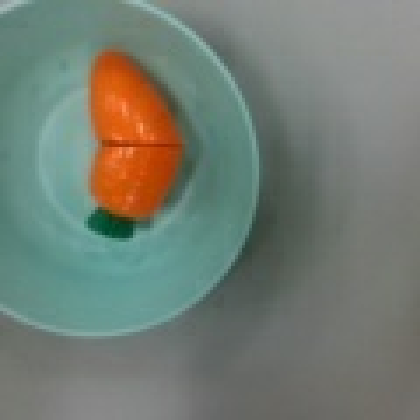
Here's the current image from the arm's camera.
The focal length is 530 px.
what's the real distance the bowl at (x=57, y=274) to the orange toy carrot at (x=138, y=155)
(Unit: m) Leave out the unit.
0.068
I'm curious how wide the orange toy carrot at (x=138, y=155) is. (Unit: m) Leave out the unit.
0.034
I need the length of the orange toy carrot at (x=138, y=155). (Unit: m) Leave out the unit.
0.062
